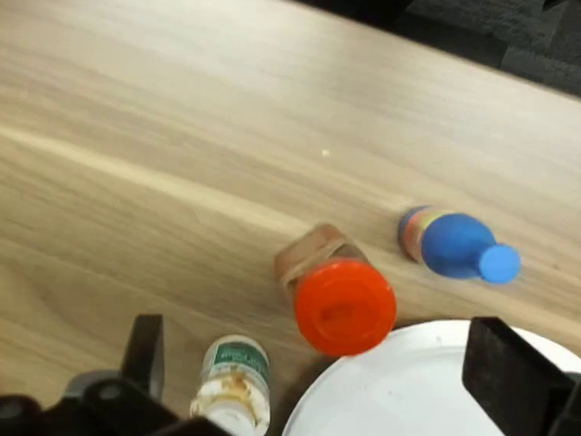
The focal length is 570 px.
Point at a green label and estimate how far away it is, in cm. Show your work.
Position in the image: (239, 353)
Edges: (217, 349), (268, 367)
Size in pixels = √((268 - 217)² + (367 - 349)²) = 54 px
Actual size ≈ 3.2 cm
Distance from the camera = focal length · actual size / size in pixels = 570 · 3.2 / 54 = 33.8 cm
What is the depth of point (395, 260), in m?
0.347
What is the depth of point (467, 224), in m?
0.265
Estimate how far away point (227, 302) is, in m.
0.361
